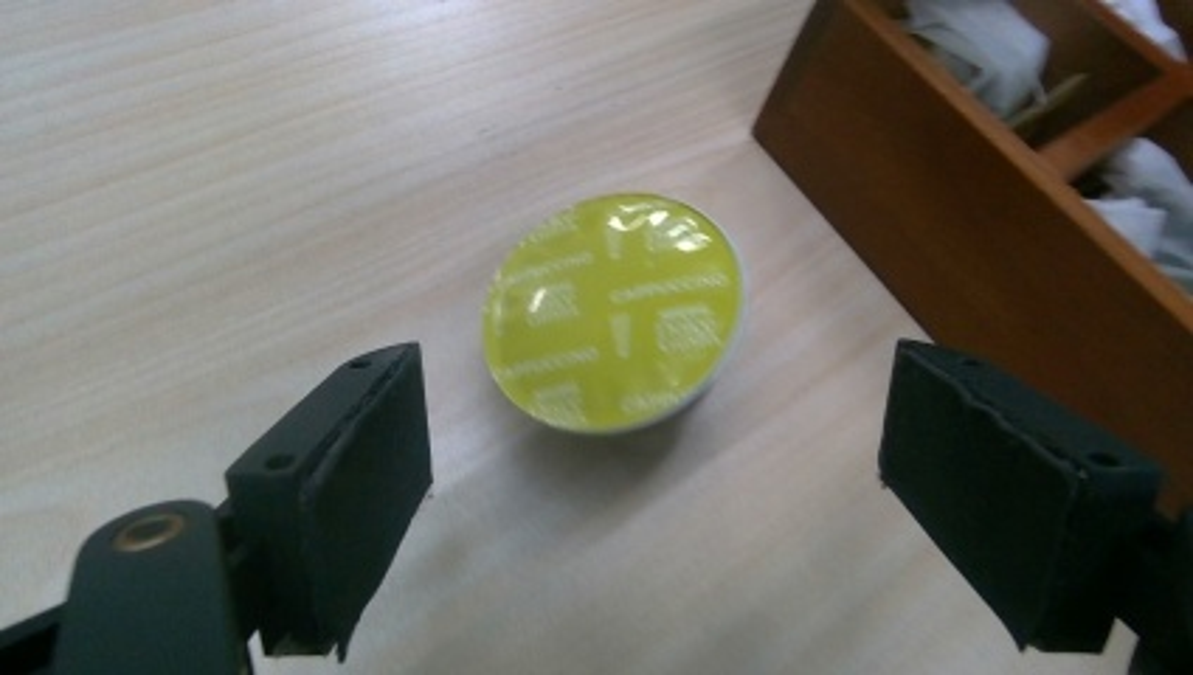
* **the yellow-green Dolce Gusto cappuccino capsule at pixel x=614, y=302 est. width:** 5.3 cm
